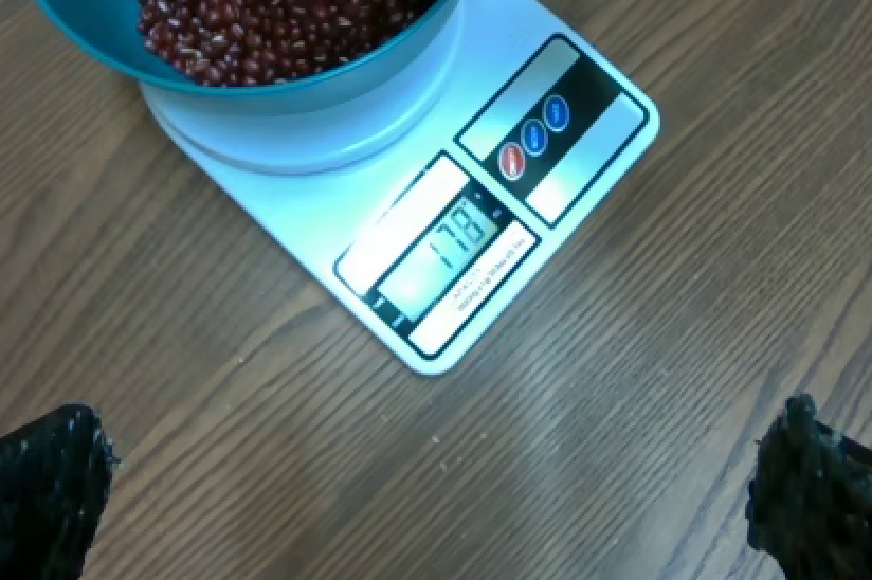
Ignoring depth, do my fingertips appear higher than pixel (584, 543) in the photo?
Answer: yes
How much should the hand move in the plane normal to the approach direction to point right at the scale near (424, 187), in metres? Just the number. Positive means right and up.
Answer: (-0.008, -0.046)
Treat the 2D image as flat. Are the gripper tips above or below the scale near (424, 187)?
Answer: below
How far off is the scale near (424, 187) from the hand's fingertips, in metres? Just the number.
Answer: 0.192
